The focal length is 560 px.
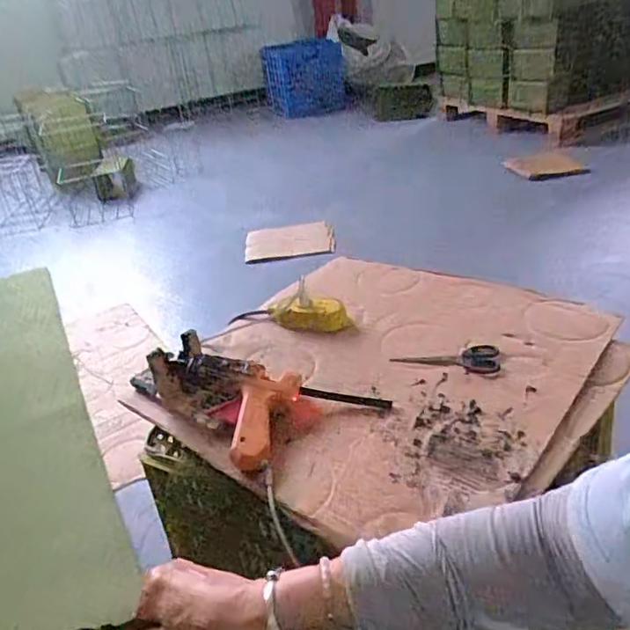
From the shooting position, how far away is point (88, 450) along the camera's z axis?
1353 millimetres

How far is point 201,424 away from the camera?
752 mm

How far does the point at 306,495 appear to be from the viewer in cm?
63.3

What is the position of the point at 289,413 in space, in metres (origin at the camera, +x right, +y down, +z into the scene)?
(-0.034, 0.129, 0.738)

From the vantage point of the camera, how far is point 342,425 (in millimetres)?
730

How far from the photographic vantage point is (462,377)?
2.533ft

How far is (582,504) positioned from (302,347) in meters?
0.570

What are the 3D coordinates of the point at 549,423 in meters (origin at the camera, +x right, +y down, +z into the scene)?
(0.286, 0.133, 0.683)

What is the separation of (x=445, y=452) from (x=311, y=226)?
150.0 cm

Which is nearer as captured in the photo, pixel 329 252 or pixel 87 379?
pixel 87 379

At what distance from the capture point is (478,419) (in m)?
0.702

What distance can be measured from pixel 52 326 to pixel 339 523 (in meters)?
1.317

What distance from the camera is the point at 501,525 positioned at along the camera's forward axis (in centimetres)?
38.3

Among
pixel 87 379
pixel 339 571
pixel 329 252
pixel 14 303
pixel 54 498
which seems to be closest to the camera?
pixel 339 571

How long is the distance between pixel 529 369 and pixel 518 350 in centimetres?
4.6

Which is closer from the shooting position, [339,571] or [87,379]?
[339,571]

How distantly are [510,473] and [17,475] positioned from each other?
1145 millimetres

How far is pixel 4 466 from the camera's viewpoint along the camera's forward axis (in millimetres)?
1291

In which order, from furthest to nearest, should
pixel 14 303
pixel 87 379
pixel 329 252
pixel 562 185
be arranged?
pixel 562 185 → pixel 329 252 → pixel 14 303 → pixel 87 379

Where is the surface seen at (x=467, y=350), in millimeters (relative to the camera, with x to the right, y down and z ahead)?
(225, 52, 824)

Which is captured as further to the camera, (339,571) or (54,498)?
(54,498)

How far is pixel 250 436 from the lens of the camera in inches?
27.09

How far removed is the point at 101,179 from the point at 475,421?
7.937 feet
